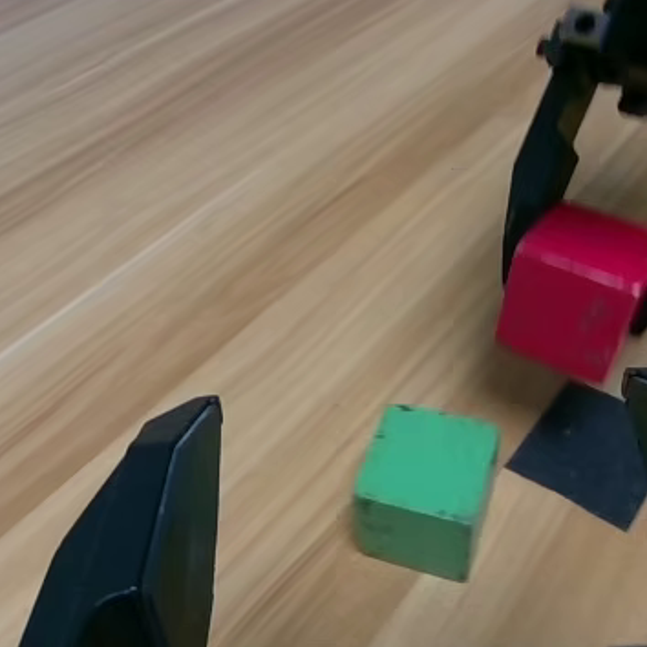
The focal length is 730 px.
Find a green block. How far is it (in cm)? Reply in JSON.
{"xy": [428, 488], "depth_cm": 23.1}
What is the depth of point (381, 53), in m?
0.501
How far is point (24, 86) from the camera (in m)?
0.477
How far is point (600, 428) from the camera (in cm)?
28.8
